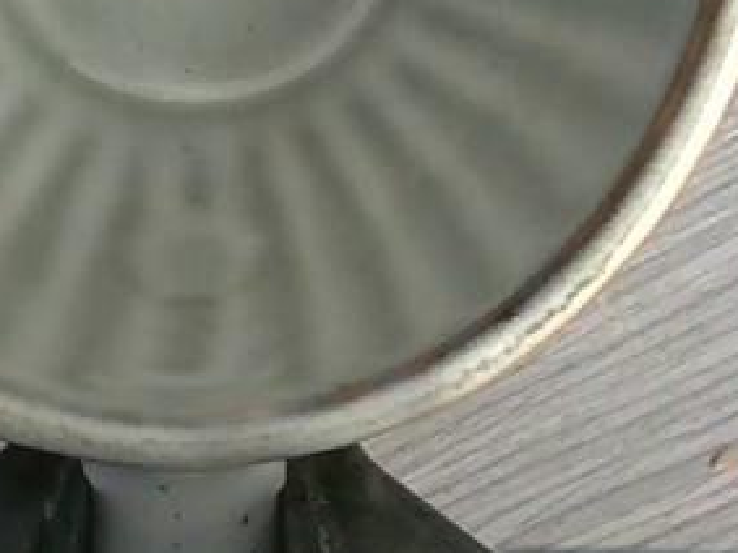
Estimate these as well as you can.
- distance camera to the spot at column 342, row 410: 97 millimeters
- camera depth of the spot at column 262, row 100: 149 millimeters
- depth reading for the spot at column 97, row 494: 104 millimeters
